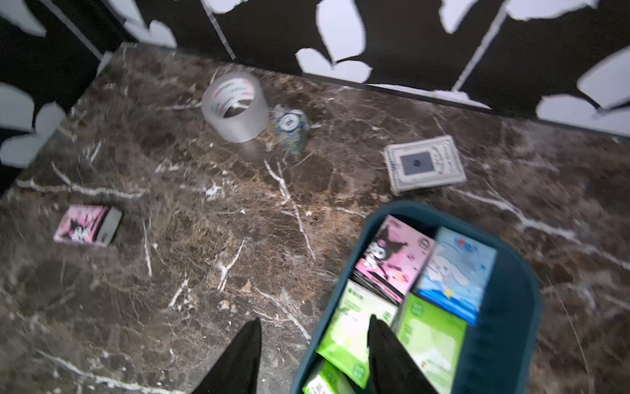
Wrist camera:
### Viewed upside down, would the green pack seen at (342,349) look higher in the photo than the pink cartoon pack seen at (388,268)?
Yes

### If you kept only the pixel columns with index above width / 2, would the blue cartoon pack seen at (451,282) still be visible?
Yes

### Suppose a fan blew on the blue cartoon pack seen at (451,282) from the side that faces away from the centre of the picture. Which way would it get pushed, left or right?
Left

